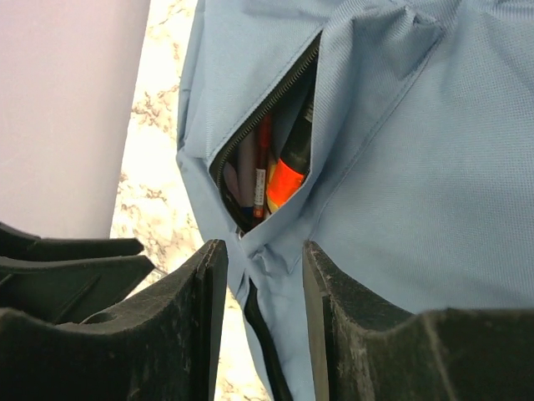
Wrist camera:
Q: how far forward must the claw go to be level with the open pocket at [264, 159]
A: 122mm.
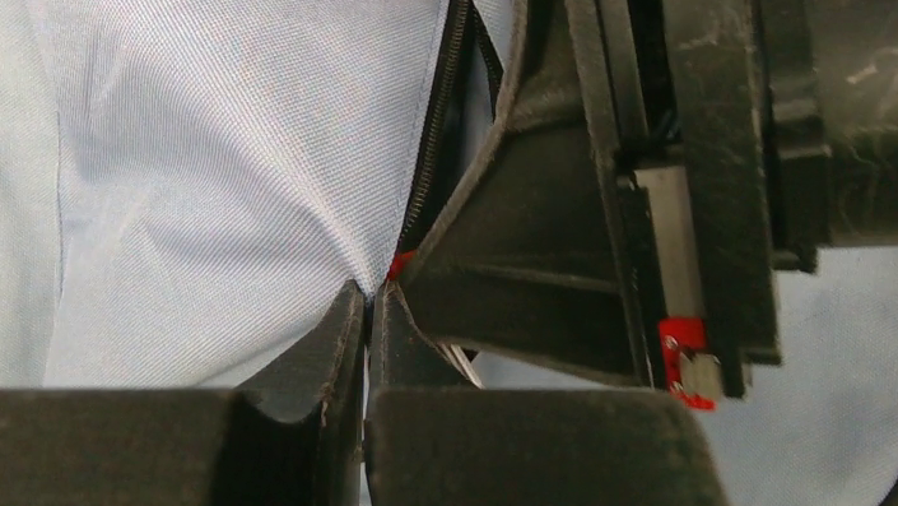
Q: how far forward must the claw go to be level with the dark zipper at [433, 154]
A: 36mm.
